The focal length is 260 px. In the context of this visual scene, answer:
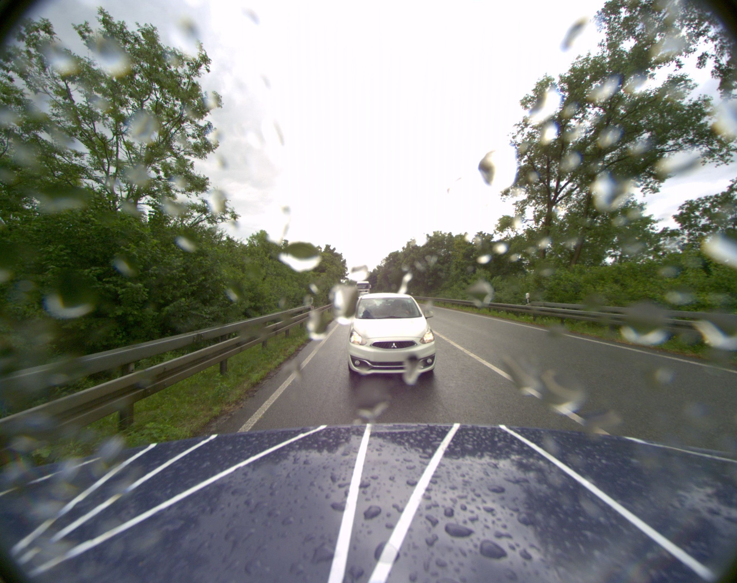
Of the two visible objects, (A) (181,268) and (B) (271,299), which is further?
(B) (271,299)

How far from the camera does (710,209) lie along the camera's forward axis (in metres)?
25.1

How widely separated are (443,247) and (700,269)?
28.3 meters

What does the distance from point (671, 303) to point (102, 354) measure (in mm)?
13592

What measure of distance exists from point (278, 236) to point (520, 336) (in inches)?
1478

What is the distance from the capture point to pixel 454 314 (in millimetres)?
16929

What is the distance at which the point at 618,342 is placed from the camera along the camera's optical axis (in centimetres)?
744

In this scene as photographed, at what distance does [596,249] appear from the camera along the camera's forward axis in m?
26.6

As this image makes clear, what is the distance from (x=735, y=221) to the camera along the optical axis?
21.1 m

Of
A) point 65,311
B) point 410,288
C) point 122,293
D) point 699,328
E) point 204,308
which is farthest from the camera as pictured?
point 410,288

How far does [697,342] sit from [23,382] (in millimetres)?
12858

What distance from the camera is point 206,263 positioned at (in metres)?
7.51

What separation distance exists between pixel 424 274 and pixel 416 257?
5030mm

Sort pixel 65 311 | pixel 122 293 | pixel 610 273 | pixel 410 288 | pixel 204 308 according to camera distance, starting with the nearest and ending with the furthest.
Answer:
pixel 122 293 → pixel 65 311 → pixel 204 308 → pixel 610 273 → pixel 410 288

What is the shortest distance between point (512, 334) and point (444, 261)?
97.6 feet

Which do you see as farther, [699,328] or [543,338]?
[543,338]

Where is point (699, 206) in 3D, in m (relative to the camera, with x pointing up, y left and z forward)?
(8.12, -30.37, 23.88)

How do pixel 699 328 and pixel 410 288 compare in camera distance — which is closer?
pixel 699 328

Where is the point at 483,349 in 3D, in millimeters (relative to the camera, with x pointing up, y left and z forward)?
(-1500, -3082, 7048)

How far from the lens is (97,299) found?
470 centimetres

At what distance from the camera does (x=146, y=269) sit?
18.5 feet

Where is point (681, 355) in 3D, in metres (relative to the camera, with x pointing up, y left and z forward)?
(-1.44, -7.37, 6.12)

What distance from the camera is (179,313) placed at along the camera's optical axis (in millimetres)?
5792
